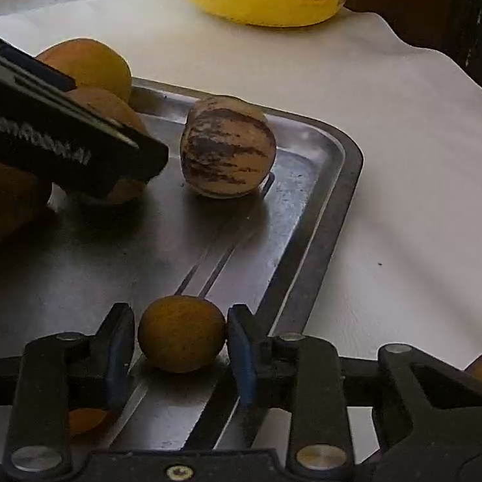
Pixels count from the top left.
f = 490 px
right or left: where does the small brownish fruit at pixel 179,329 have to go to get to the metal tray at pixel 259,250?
right
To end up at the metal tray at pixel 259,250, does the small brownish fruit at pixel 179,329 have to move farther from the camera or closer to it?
farther
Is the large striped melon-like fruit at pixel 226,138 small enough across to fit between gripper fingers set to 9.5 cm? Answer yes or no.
yes
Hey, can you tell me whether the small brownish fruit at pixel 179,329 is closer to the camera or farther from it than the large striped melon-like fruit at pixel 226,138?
closer
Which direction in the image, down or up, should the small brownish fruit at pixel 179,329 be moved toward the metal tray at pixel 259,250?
up
